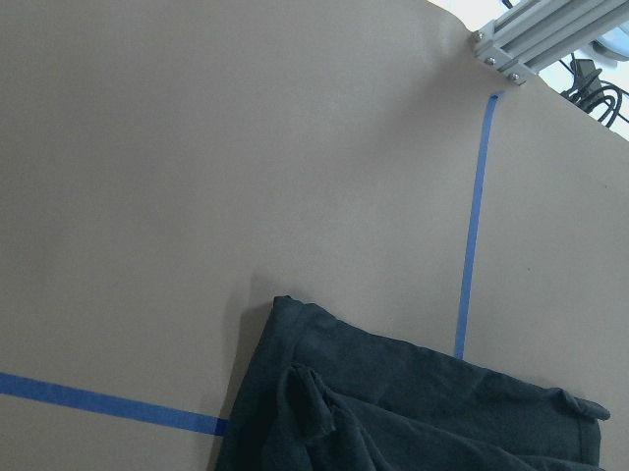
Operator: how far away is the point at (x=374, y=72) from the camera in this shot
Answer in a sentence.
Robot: The camera is separated from the point at (x=374, y=72) by 39.3 centimeters.
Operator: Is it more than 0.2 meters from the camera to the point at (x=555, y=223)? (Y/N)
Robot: Y
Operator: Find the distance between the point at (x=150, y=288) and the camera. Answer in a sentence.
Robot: From the viewpoint of this photo, the point at (x=150, y=288) is 27.7 centimeters away.
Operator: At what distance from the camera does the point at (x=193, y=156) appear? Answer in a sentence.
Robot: From the viewpoint of this photo, the point at (x=193, y=156) is 30.5 centimeters away.
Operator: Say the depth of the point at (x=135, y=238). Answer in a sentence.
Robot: The point at (x=135, y=238) appears at a camera distance of 27.9 centimeters.
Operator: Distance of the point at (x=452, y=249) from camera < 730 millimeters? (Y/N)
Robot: Y
